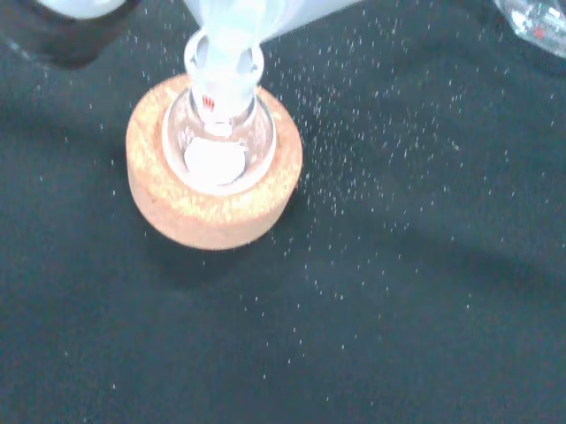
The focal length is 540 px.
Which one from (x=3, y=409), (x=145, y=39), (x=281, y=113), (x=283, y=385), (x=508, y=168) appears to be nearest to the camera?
(x=3, y=409)

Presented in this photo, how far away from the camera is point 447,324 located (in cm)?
26.3

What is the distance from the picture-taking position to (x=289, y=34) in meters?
0.32

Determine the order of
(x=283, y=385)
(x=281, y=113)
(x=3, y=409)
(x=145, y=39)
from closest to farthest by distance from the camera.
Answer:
(x=3, y=409) → (x=283, y=385) → (x=281, y=113) → (x=145, y=39)

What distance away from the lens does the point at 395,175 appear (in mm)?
293

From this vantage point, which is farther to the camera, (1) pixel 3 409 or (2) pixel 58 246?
(2) pixel 58 246

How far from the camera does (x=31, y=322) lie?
220mm

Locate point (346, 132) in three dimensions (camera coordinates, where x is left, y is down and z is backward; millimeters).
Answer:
(-33, -45, -298)

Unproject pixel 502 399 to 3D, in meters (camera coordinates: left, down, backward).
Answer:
(-0.101, 0.087, -0.253)

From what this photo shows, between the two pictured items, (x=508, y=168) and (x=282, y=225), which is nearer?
(x=282, y=225)

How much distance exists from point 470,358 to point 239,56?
0.580 ft

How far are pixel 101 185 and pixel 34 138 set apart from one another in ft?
0.13

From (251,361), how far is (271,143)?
0.317ft

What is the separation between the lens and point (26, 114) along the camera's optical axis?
0.26 metres

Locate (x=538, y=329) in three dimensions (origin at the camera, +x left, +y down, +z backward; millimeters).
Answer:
(-127, 59, -273)

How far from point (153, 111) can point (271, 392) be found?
0.13m

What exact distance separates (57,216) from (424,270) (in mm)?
176

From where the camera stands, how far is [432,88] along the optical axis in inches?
12.83

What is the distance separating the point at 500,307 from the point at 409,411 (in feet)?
0.24

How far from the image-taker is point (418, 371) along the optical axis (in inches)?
9.82

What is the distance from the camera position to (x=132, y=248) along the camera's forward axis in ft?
0.79

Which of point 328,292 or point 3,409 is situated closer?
point 3,409

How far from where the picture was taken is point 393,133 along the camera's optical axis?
30.5 centimetres
